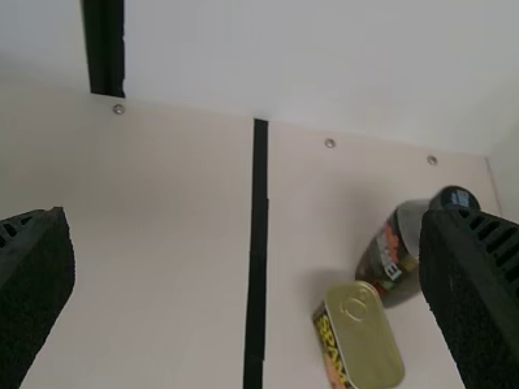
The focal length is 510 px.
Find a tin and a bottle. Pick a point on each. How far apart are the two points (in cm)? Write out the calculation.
Tin: at (360, 341), depth ~ 45.8 cm
Bottle: at (389, 254), depth ~ 46.0 cm
Gap across the image ~ 8.2 cm
Depth gap = 46.0 - 45.8 = 0.2 cm
Straight-line distance = sqrt(gap across the image**2 + depth gap**2) = sqrt(8.2**2 + 0.2**2) = 8.2 cm
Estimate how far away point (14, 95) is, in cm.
56.5
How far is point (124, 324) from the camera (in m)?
0.460
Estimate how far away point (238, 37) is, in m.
0.529
